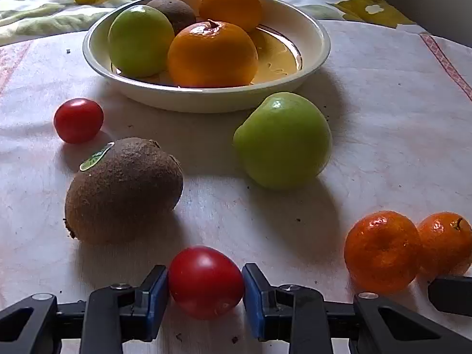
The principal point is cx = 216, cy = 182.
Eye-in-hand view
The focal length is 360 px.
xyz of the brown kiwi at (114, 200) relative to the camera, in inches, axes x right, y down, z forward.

(-1.7, 0.1, 6.4)

